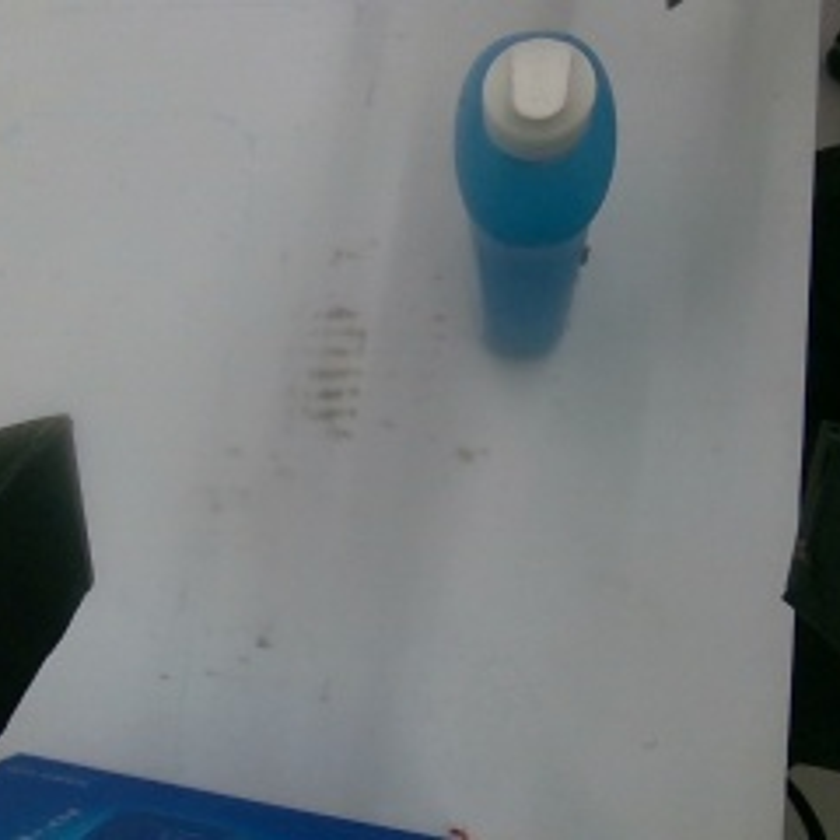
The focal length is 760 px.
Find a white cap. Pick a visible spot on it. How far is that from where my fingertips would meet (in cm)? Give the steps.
Where the fingertips would meet: at (426, 471), depth ≈ 11.4 cm
White cap: at (537, 78), depth ≈ 21.3 cm
Forward = object depth - fingertip depth = 21.3 - 11.4 = 9.9 cm
Right of the fingertips ≈ 4.0 cm
Down from the fingertips ≈ -10.4 cm
Total distance = √(forward² + right² + down²) = √(9.9² + 4.0² + (-10.4)²) = 14.9 cm
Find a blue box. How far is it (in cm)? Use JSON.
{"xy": [36, 796], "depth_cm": 36.0}
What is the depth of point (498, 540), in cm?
38.7
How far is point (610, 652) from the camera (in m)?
0.370
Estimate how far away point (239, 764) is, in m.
0.391
